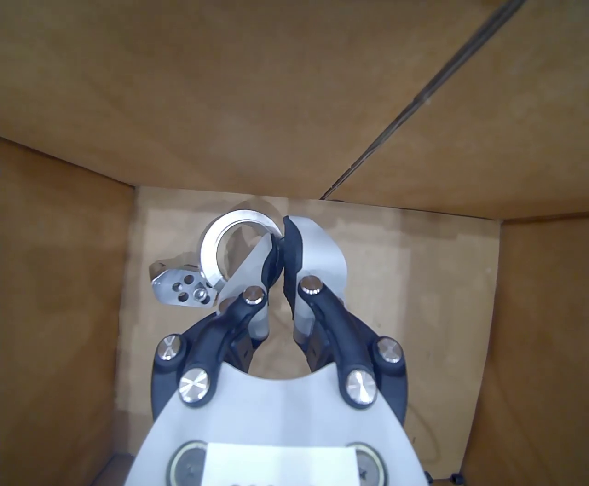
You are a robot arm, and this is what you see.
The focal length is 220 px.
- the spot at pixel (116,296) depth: 0.153 m.
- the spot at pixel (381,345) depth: 0.067 m.
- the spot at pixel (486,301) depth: 0.165 m.
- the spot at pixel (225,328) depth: 0.072 m.
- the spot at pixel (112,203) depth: 0.142 m.
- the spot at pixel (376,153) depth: 0.078 m.
